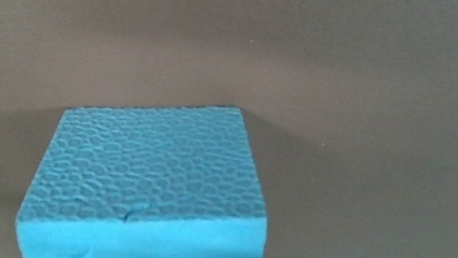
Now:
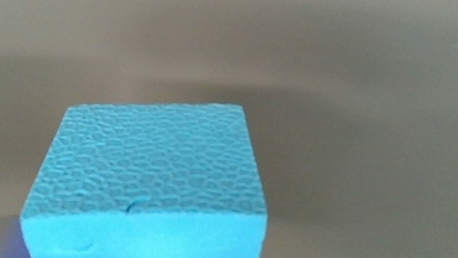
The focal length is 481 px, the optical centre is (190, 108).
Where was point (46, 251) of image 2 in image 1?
moved
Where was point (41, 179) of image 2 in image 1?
moved
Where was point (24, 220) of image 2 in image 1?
moved
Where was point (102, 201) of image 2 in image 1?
moved
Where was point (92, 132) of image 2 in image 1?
moved
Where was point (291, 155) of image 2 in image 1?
out of view
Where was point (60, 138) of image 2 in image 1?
moved
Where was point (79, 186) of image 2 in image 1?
moved
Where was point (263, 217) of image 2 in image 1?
moved
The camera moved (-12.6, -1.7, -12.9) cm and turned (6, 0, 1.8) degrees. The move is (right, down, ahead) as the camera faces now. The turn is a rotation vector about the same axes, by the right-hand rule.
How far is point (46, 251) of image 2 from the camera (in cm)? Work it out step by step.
Match in image 1: it moved, so can't triangulate
Depth ≈ 11.7 cm
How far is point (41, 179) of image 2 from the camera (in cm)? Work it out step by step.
Match in image 1: it moved, so can't triangulate
Depth ≈ 12.7 cm
